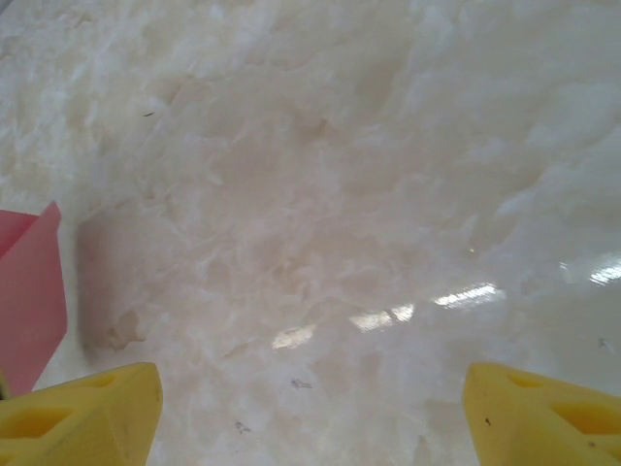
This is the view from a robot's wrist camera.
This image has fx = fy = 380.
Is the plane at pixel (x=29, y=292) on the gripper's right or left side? Left.
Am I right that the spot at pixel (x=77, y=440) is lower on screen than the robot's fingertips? Yes.
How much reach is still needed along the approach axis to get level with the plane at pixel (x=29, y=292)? About 5.9 inches.
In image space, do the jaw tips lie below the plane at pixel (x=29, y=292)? Yes.
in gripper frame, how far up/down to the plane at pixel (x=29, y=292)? Down: 3.0 inches.
